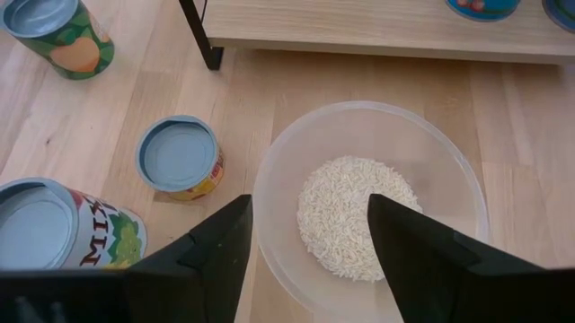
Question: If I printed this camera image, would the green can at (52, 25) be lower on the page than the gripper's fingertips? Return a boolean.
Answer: false

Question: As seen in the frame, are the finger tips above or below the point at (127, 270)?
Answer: above

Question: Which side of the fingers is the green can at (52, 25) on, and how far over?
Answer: 20.8 centimeters left

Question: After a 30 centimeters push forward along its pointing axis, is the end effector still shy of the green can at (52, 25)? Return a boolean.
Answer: false

